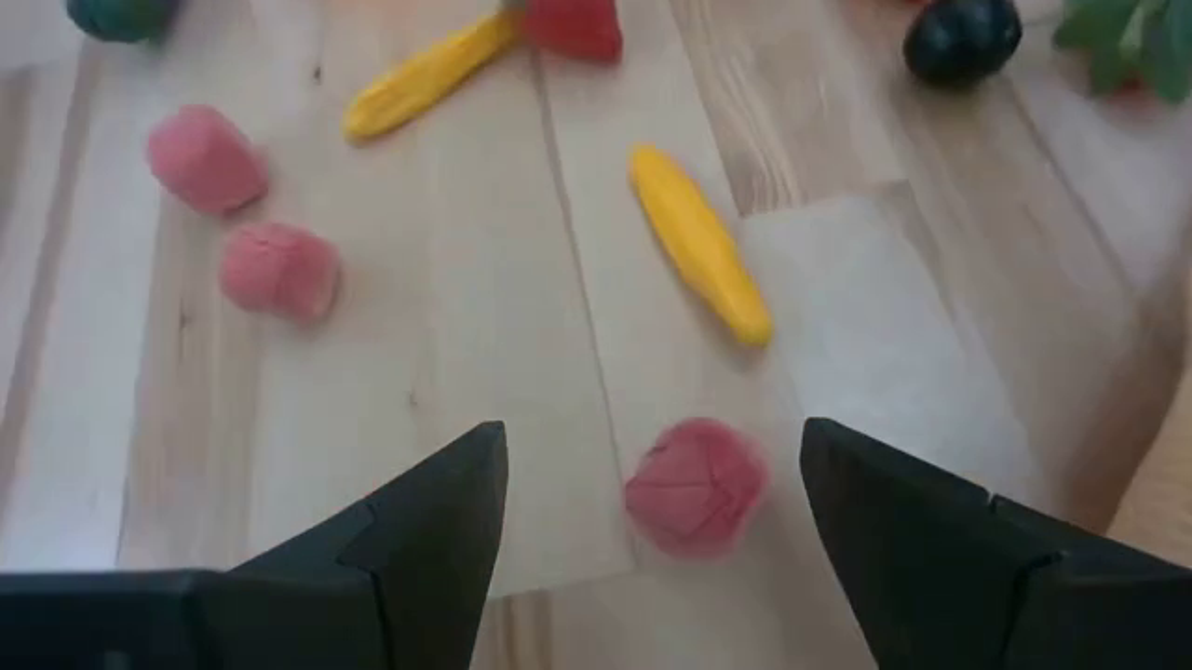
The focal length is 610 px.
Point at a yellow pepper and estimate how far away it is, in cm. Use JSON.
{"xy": [690, 229], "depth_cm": 15.1}
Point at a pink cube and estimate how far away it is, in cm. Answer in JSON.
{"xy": [205, 160], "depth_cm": 17.5}
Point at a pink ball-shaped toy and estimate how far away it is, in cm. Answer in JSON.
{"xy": [697, 484], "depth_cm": 11.5}
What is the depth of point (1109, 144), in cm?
15.0
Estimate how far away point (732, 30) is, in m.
0.184
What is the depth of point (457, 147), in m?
0.185
